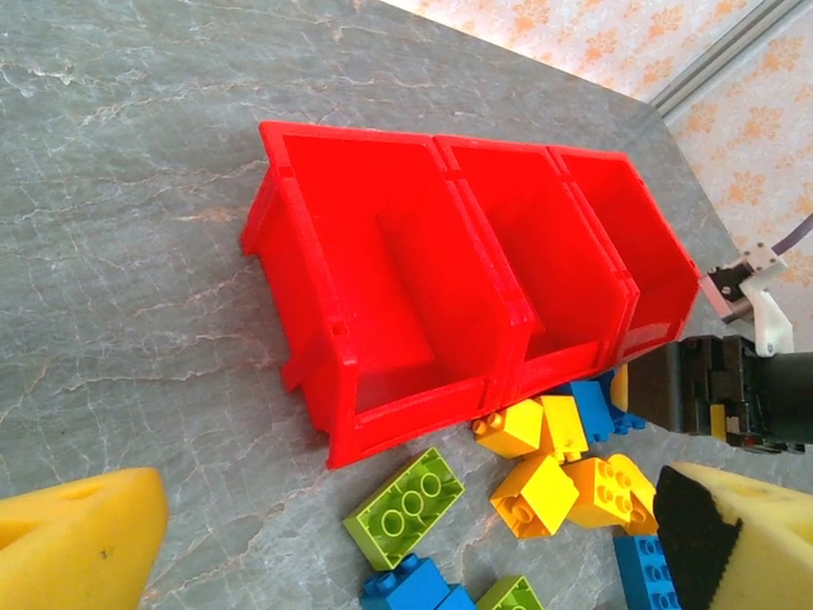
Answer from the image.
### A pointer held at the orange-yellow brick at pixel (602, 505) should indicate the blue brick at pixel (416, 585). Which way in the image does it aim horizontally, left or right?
left

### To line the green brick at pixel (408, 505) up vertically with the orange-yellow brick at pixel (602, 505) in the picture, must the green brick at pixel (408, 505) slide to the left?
no

